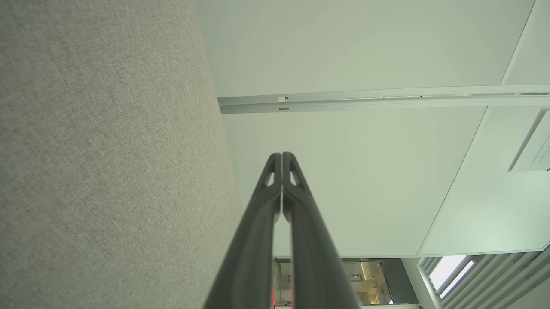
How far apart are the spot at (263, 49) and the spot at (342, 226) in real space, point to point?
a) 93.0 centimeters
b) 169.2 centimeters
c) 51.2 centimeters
a) 93.0 centimeters
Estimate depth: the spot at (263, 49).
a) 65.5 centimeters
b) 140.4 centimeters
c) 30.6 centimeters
a) 65.5 centimeters
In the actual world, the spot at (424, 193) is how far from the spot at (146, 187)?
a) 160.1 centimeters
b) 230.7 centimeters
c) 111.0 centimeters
c) 111.0 centimeters
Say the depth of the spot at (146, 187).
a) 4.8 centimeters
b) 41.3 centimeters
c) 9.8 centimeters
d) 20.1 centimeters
d) 20.1 centimeters
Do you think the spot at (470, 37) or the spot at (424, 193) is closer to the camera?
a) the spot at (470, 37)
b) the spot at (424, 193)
a) the spot at (470, 37)
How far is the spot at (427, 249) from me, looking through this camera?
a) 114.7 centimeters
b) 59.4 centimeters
a) 114.7 centimeters
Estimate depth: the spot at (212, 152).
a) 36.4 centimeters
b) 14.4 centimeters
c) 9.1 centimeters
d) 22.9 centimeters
a) 36.4 centimeters
